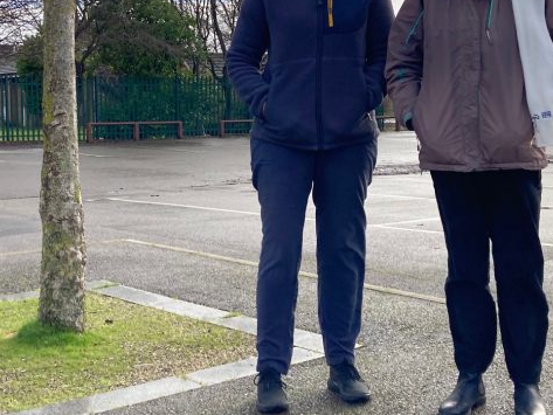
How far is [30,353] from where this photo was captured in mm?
4577

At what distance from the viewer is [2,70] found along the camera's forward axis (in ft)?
172

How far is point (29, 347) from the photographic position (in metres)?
4.67

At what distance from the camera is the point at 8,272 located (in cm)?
715

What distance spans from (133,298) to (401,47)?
289 cm

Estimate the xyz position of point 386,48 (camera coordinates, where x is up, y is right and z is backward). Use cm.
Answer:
(64, 44, -393)

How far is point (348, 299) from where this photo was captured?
4.01 metres

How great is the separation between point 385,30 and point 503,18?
0.53m

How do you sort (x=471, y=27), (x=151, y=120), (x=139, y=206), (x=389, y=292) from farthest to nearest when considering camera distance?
(x=151, y=120), (x=139, y=206), (x=389, y=292), (x=471, y=27)

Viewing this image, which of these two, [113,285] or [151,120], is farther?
[151,120]

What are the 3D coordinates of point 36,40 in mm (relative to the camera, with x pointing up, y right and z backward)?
(5419, -7766, -31655)

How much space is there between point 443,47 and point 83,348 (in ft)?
7.33

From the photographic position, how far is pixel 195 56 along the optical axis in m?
36.0

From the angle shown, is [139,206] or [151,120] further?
[151,120]

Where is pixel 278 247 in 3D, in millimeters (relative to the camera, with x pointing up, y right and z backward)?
(-156, 9, -3902)

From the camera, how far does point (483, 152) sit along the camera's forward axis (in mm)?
3573

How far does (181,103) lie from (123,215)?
23.1m

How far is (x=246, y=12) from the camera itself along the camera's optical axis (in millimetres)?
3959

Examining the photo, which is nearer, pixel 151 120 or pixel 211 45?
pixel 151 120

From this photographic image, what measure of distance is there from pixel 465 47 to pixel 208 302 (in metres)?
2.92

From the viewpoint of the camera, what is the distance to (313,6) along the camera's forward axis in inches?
151

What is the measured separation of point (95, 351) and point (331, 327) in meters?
1.26

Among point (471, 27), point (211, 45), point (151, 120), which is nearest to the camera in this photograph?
point (471, 27)
